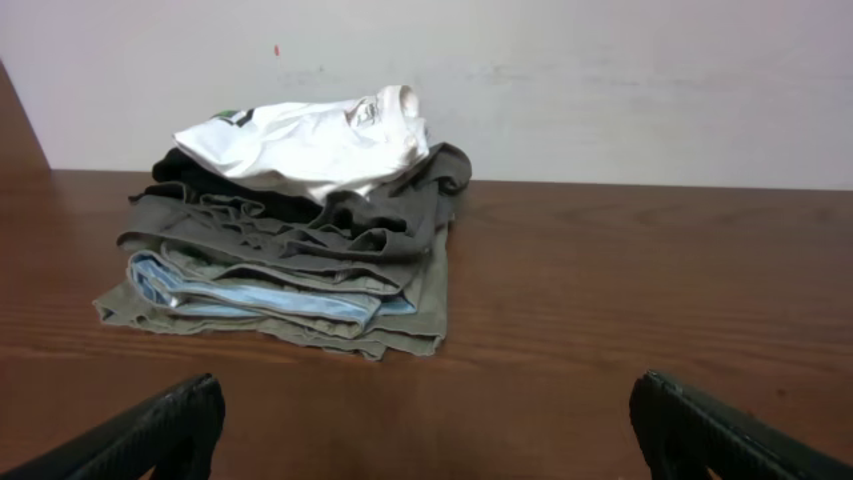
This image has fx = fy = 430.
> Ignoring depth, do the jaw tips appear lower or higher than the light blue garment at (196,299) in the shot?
lower
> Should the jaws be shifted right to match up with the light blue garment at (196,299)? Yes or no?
no
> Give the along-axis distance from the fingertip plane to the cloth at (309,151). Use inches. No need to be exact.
12
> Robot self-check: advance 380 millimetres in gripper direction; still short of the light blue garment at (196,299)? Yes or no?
no
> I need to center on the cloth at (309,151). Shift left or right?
left
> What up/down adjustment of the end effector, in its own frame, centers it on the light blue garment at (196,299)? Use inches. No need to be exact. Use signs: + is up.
-4
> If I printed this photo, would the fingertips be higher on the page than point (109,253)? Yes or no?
no
